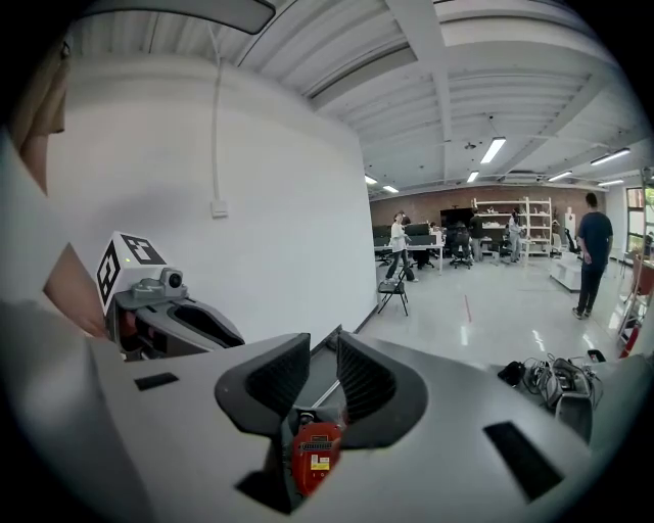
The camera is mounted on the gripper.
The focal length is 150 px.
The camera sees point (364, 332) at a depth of 6.5 feet.
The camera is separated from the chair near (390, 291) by 7.3 feet.
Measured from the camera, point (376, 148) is 8.3 feet away.
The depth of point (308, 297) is 4.2 feet.
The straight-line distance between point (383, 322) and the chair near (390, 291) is 1.5 feet.
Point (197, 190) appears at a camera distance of 2.1 feet.
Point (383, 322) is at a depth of 7.0 feet.
